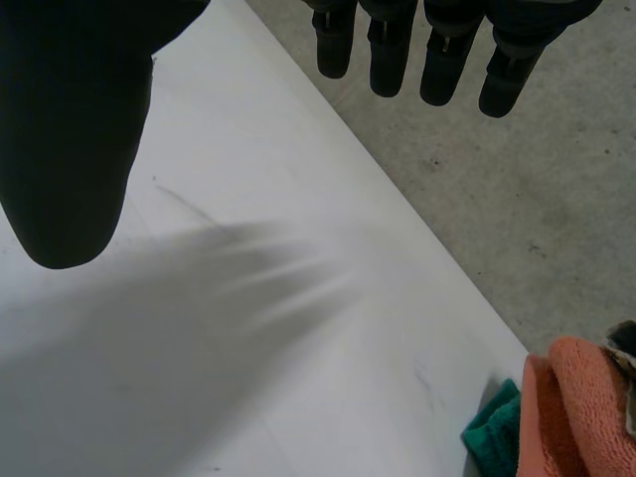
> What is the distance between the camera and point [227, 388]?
0.173 meters.
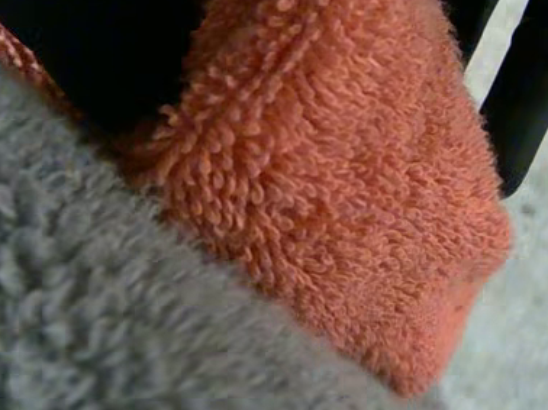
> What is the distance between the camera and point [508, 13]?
0.530 meters.
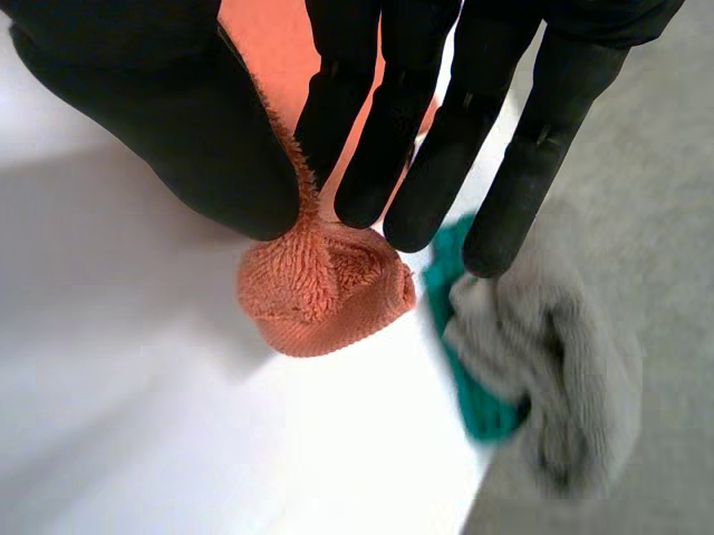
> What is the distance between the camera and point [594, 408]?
0.239 meters.
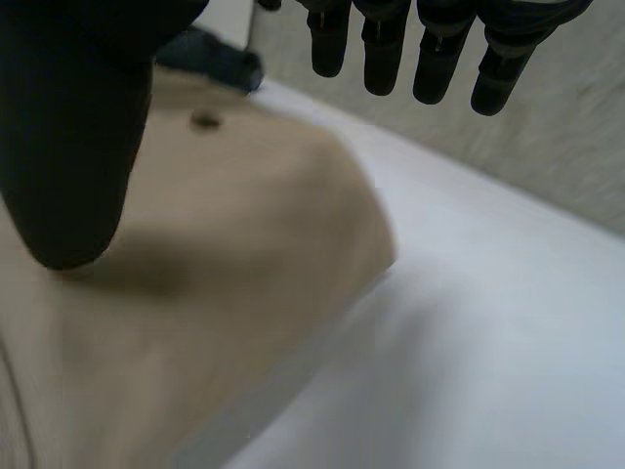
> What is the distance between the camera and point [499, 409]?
0.200 meters.
